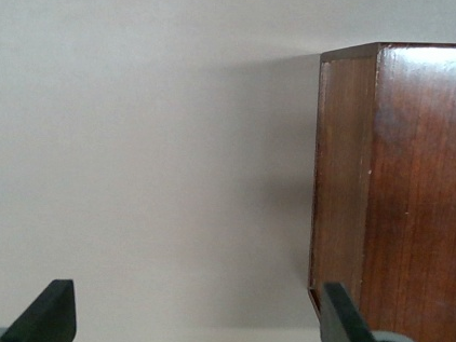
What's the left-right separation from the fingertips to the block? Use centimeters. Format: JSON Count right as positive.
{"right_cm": 20.9}
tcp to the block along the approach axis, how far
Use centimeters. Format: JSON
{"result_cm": 21.7}
